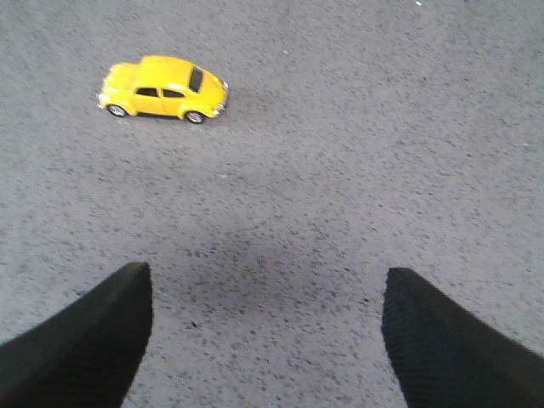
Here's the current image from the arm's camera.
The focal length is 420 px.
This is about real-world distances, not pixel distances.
I'm wondering how far pixel (535, 372) is from pixel (59, 76). Roughly is fine.
approx 44 centimeters

For pixel (535, 372) and pixel (507, 167), whose distance to the camera is larger?
My answer is pixel (507, 167).

checking depth order, pixel (150, 326) or pixel (221, 40) nearer the camera?
That's pixel (150, 326).

Checking: how far is pixel (422, 304) from my camera right now? Roughly is fine.
Looks like 9 centimeters.

How much extra distance from the camera does pixel (59, 76) have compared with pixel (144, 76)? Roughly is fine.
Around 5 centimeters, I think.

